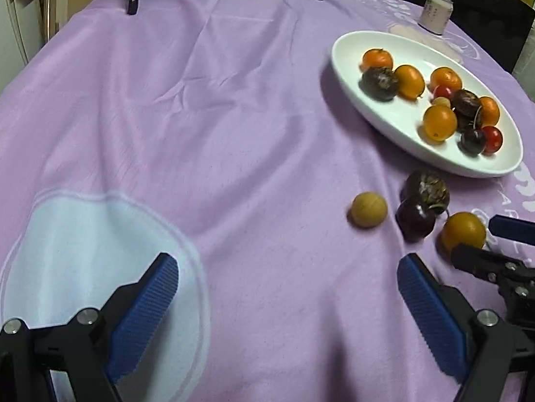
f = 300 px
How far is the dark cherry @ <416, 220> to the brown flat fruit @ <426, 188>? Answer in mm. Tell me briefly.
Around 33 millimetres, point to point.
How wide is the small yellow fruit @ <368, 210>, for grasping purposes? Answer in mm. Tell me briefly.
Best guess: 27 millimetres.
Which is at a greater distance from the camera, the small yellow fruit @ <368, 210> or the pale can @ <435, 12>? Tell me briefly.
The pale can, I'd say.
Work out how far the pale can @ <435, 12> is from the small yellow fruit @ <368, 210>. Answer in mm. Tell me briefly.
577 millimetres
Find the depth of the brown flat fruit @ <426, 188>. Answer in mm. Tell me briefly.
Looks like 211 millimetres.
